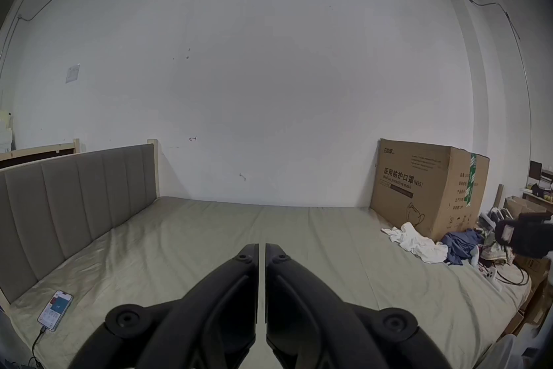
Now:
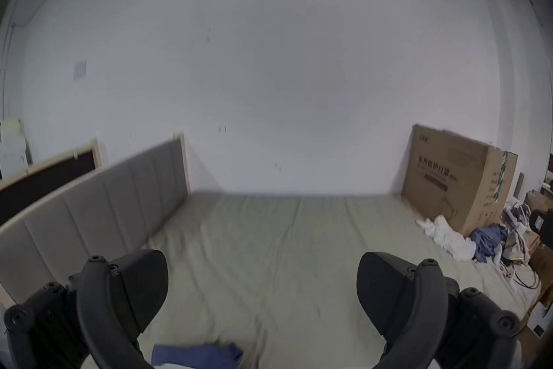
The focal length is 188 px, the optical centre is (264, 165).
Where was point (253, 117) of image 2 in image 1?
[222, 127]
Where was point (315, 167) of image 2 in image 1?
[279, 177]
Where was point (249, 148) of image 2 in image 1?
[216, 156]
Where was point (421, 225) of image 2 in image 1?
[386, 231]
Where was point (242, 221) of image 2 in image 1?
[202, 221]
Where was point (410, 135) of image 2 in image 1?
[376, 150]
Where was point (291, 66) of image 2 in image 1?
[260, 81]
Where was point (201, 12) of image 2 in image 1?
[186, 29]
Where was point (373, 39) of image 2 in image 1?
[338, 58]
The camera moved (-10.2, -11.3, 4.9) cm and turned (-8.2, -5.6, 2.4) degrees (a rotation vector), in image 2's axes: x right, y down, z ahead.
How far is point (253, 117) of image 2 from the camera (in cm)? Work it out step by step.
Same point in image 1: (222, 127)
Lens distortion: small
With the camera's turn undone = (222, 127) rotated by (8.2, 5.6, -2.4) degrees = (238, 100)
Shift in y = 100 - 117 = -17 px
Pixels from centre = 100 - 165 = -65 px
Depth = (focal length * move down - pixels from centre * move ahead) / shift = (188 * (-11.3) - (-65) * 4.9) / (-17) = (-2124.4 - (-318.5)) / (-17) = -1805.9 / (-17) = 106.2 cm
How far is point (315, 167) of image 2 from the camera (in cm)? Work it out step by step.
Same point in image 1: (279, 177)
Lens distortion: small
With the camera's turn undone = (279, 177) rotated by (8.2, 5.6, -2.4) degrees = (298, 149)
Shift in y = 149 - 167 = -18 px
Pixels from centre = 149 - 165 = -16 px
Depth = (focal length * move down - pixels from centre * move ahead) / shift = (188 * (-11.3) - (-16) * 4.9) / (-18) = (-2124.4 - (-78.4)) / (-18) = -2046 / (-18) = 113.7 cm
